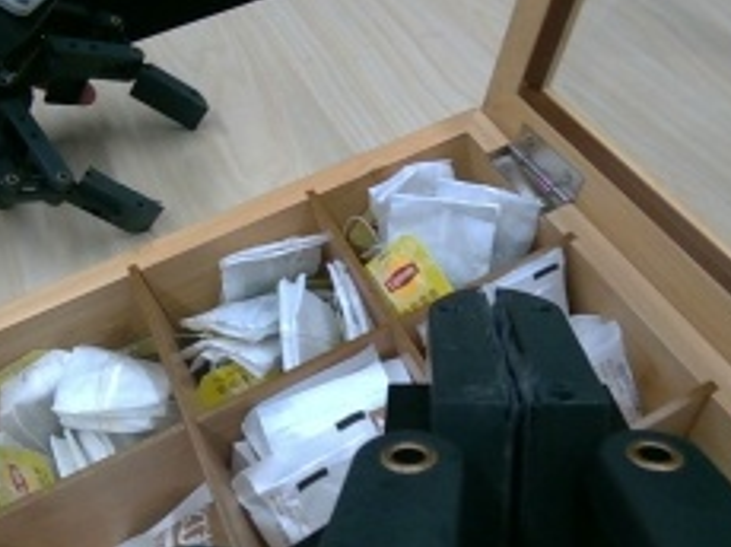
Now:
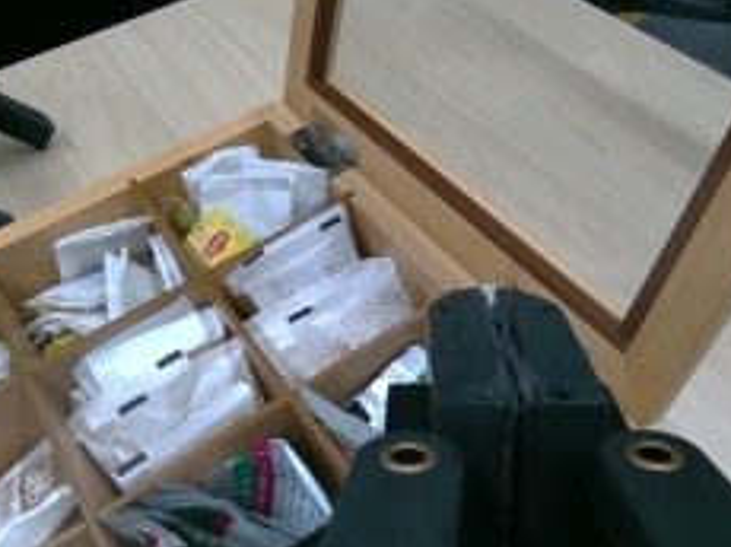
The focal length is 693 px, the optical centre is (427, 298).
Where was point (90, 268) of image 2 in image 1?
[256, 290]
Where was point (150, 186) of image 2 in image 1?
[330, 199]
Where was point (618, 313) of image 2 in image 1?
out of view
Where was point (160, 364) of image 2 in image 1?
[339, 425]
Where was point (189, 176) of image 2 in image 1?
[377, 194]
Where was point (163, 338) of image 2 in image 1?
[343, 392]
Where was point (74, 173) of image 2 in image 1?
[225, 159]
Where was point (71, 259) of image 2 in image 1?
[237, 277]
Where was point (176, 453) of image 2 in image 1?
out of view
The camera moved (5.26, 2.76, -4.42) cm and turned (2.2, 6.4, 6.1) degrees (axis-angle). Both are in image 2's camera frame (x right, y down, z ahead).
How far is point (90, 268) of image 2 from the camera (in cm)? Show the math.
Same point in image 1: (256, 290)
Lens distortion: small
Corrected for the turn = (256, 290) rotated by (-2.2, -6.4, -6.1) degrees = (173, 340)
Disparity in x = 173 − 90 = 83 px
Pixels from centre = 173 − 427 = -254 px
Depth = (focal length × move right − pixels from centre × move ahead) ÷ disparity = (693 × 5.26 − (-254) × (-4.42)) ÷ 83 = (3645.18 − 1122.68) ÷ 83 = 2522.5 ÷ 83 = 30.4 cm
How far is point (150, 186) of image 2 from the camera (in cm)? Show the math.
Same point in image 1: (330, 199)
Lens distortion: small
Corrected for the turn = (330, 199) rotated by (-2.2, -6.4, -6.1) degrees = (241, 239)
Disparity in x = 241 − 150 = 91 px
Pixels from centre = 241 − 427 = -186 px
Depth = (focal length × move right − pixels from centre × move ahead) ÷ disparity = (693 × 5.26 − (-186) × (-4.42)) ÷ 91 = (3645.18 − 822.12) ÷ 91 = 2823.06 ÷ 91 = 31.0 cm
